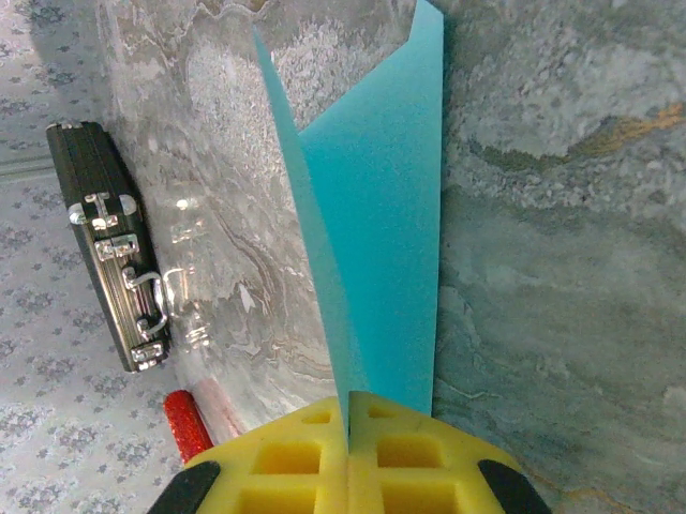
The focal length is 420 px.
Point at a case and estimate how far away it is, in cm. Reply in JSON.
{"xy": [107, 236], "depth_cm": 44.2}
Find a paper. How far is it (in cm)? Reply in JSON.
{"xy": [381, 236], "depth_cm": 11.2}
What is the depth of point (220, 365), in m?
0.373
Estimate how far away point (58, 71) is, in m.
0.572
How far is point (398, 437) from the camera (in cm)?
7.1
